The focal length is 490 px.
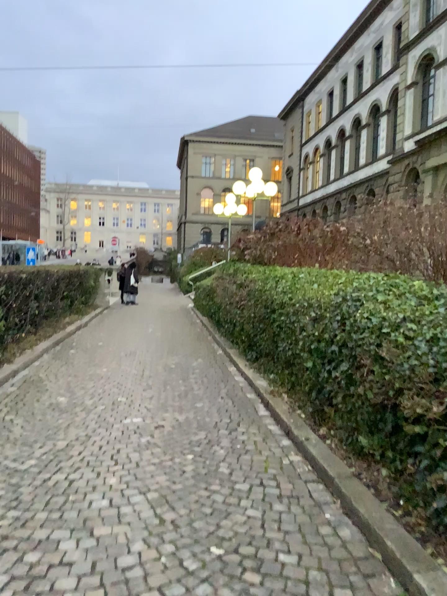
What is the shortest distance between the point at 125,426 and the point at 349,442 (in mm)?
1930

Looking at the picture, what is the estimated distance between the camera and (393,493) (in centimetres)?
287

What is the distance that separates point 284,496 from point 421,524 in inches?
32.5

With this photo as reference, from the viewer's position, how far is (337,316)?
14.4 feet

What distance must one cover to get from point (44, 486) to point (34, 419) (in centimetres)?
156

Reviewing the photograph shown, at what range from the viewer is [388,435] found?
10.2ft

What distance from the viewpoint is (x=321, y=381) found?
14.1 feet

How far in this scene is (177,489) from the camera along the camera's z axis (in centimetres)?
313

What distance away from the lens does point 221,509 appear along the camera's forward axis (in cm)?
288

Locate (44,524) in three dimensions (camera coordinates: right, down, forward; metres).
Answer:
(-0.97, 1.27, 2.69)

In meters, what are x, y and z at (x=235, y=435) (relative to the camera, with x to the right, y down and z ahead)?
(0.11, 1.21, 4.14)

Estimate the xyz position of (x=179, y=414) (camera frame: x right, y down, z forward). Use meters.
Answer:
(-0.41, 1.16, 4.66)

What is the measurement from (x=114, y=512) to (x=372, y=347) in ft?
6.62

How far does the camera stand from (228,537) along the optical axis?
2.59 metres

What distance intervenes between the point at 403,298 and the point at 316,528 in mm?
1852

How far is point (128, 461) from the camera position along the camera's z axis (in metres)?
3.57

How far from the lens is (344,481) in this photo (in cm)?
316
